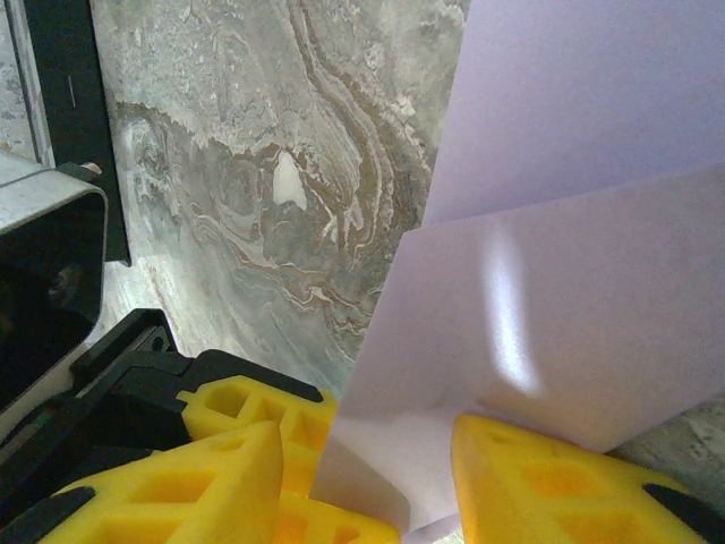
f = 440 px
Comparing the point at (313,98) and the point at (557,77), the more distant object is the point at (313,98).
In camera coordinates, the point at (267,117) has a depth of 14.6 cm.
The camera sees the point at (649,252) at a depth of 6.2 cm.
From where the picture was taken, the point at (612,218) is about 6.5 cm away.
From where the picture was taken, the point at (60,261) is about 8.6 cm away.
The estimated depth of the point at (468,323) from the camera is 8.5 cm.
